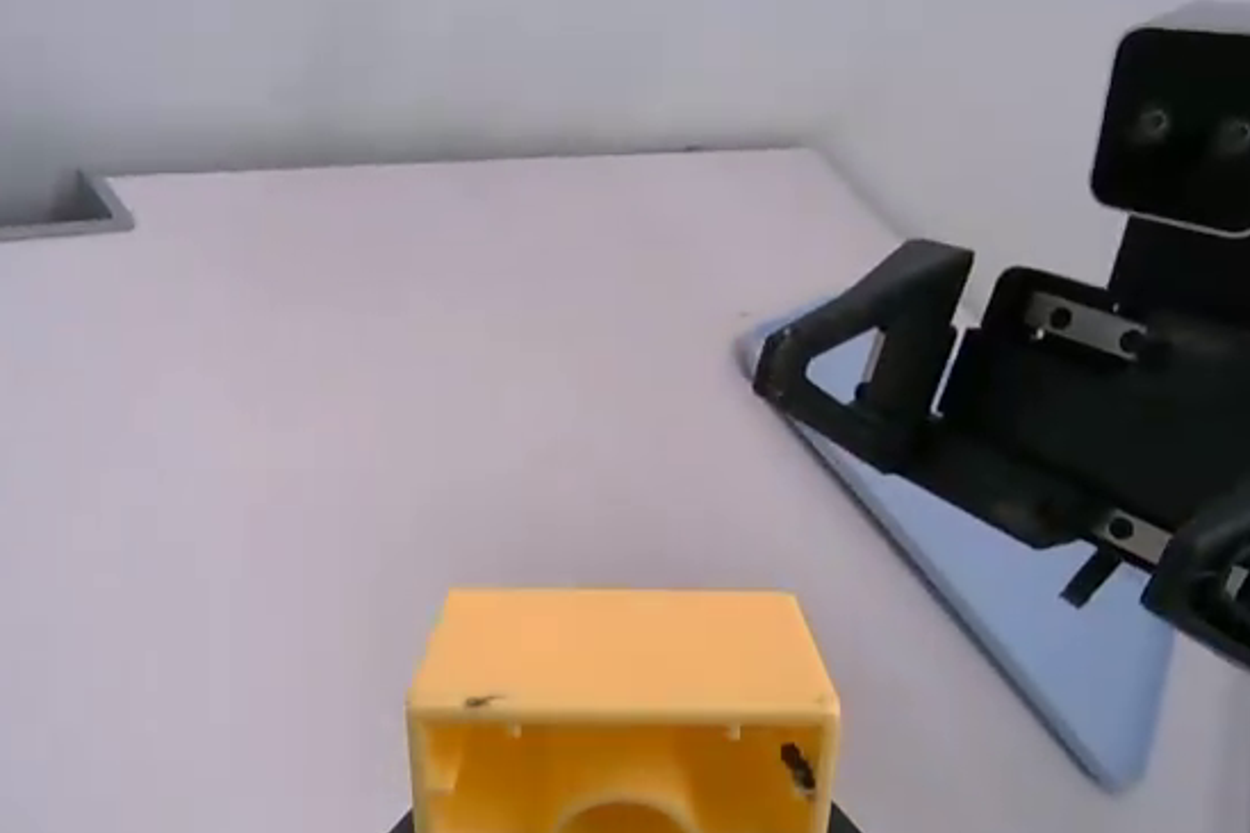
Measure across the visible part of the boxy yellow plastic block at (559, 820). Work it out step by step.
True size ≈ 3.1 cm
Edge pixels: (415, 820), (825, 820)
Apparent size = 825 - 415 = 410 px
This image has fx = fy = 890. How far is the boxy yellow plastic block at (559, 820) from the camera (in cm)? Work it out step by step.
Depth = focal length · true size / apparent size = 890 · 3.1 / 410 = 6.7 cm
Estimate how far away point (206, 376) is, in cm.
35.1
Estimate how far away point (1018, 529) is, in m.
0.236
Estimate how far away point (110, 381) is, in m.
0.326
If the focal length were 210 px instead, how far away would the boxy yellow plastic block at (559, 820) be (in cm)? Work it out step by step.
Depth = focal length · true size / apparent size = 210 · 3.1 / 410 = 1.6 cm
